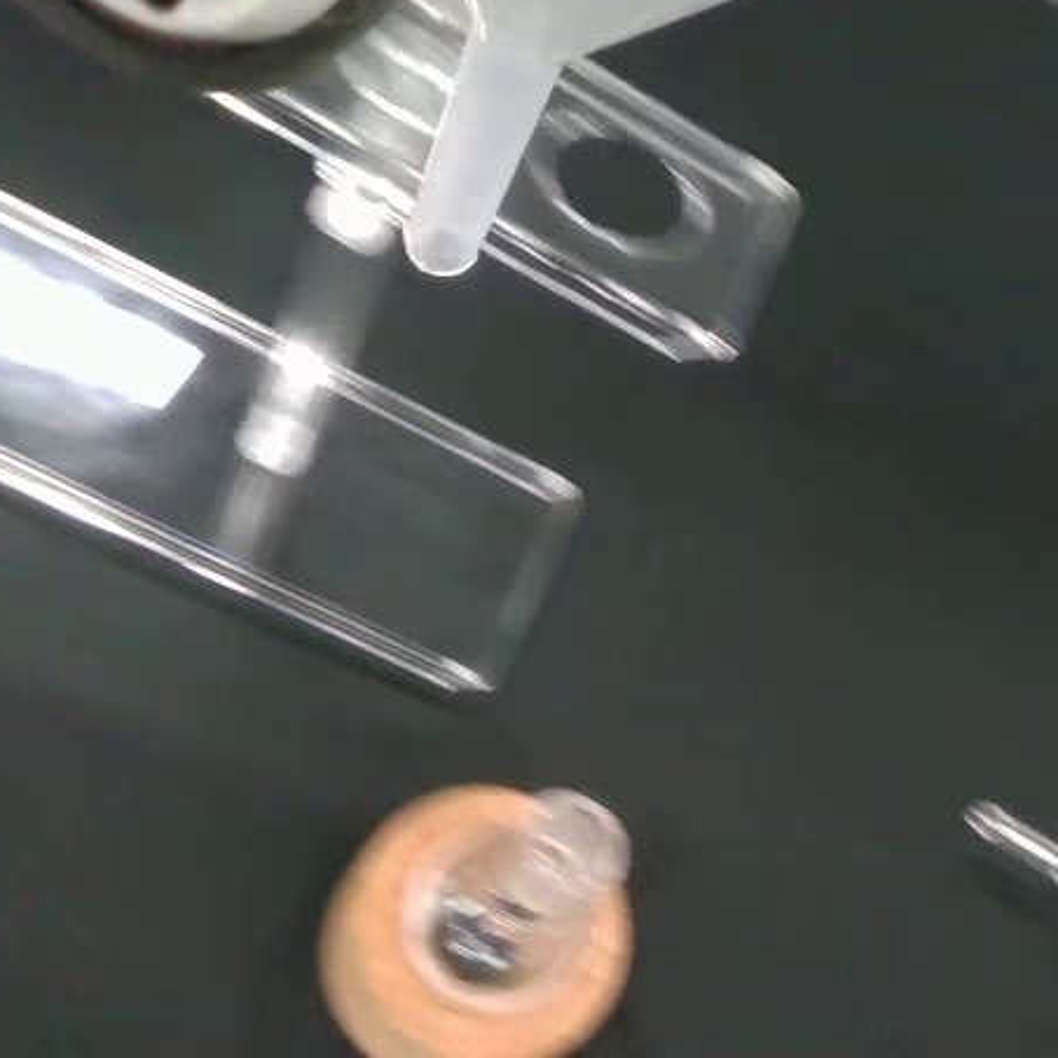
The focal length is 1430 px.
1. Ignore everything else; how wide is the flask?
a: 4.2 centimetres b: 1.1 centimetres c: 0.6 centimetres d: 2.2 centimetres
a
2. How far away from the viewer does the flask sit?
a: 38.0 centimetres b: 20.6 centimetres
a
